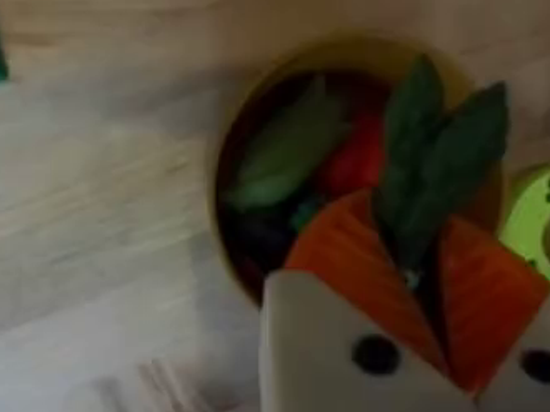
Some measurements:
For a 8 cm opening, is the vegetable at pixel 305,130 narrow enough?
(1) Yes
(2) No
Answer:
1
